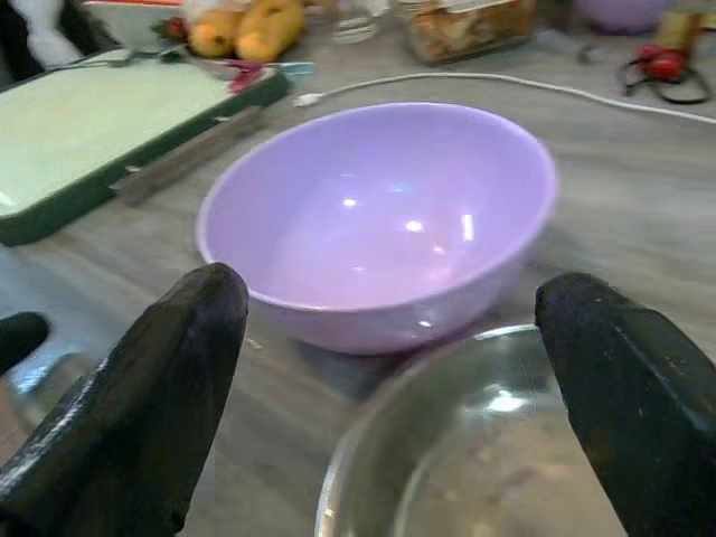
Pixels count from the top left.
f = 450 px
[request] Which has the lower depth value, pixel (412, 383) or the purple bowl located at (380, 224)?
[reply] pixel (412, 383)
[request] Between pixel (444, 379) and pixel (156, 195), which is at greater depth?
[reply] pixel (156, 195)
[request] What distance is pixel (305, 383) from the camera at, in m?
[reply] 0.186
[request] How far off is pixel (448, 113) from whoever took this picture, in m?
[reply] 0.209
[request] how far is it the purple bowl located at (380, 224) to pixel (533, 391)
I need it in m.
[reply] 0.114
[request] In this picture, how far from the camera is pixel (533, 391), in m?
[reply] 0.146
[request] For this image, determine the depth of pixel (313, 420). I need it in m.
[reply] 0.172
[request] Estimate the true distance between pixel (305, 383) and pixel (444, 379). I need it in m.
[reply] 0.065
